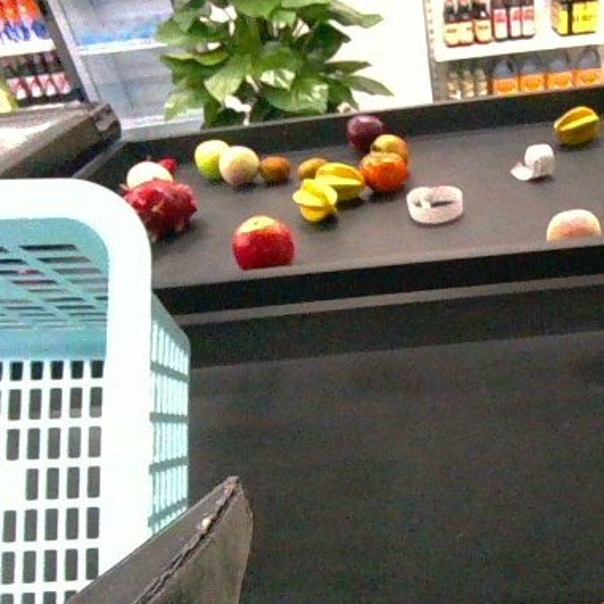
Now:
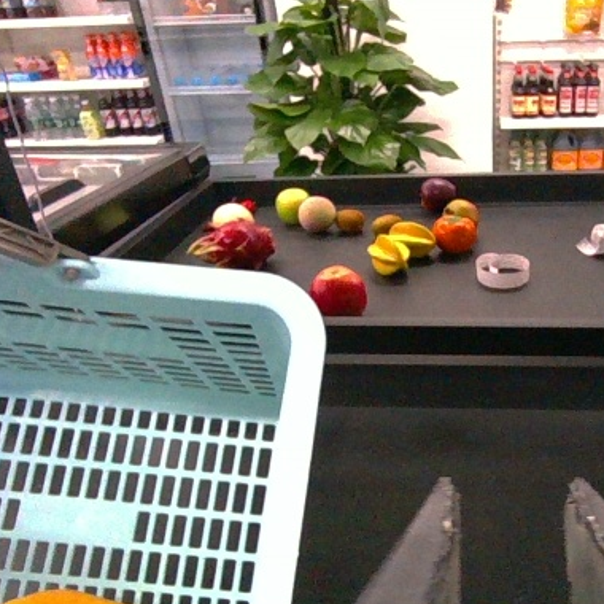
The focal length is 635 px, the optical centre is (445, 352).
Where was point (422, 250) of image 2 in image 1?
[351, 192]
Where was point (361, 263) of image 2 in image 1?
[288, 211]
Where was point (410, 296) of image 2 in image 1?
[342, 240]
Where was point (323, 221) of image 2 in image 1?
[246, 172]
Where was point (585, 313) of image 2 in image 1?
[520, 238]
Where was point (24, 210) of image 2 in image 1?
out of view
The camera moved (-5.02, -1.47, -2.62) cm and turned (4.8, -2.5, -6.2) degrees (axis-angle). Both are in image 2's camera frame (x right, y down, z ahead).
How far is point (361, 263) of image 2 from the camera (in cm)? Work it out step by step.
In image 1: (288, 211)
Lens distortion: small
Corrected for the turn = (288, 211) rotated by (-4.8, 2.5, 6.2) degrees = (332, 253)
Shift in x = 332 - 361 = -29 px
Pixels from centre = 332 - 445 = -113 px
Depth = (focal length × move right - pixels from centre × move ahead) / shift = (635 × (-5.02) - (-113) × (-2.62)) / (-29) = (-3187.7 - 296.06) / (-29) = -3483.76 / (-29) = 120.1 cm
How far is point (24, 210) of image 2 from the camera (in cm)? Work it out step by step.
In image 1: out of view, so can't triangulate
Depth ≈ 85.2 cm
